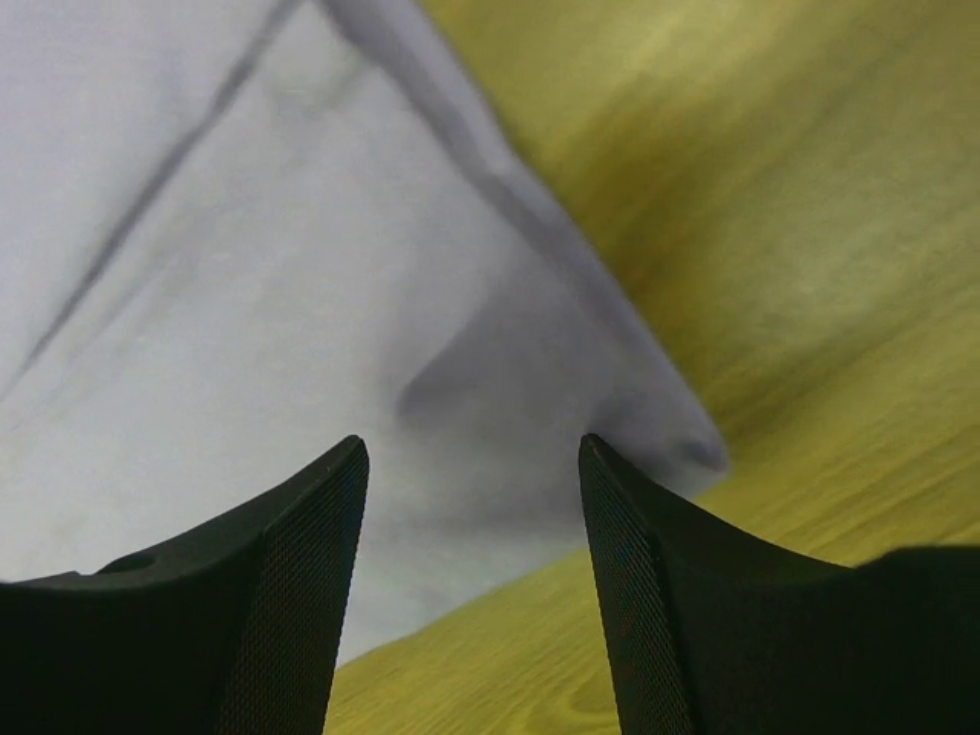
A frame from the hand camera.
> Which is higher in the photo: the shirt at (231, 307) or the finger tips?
The shirt at (231, 307) is higher in the photo.
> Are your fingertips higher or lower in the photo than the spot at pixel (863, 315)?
In the photo, the fingertips appear lower than the spot at pixel (863, 315).
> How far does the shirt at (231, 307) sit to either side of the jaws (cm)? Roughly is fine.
In the left-right direction, the shirt at (231, 307) is displaced from the claw by 7 cm left.
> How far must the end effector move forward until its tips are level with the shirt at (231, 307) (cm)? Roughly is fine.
For the fingertips to be even with the shirt at (231, 307), the arm must advance 4 cm.
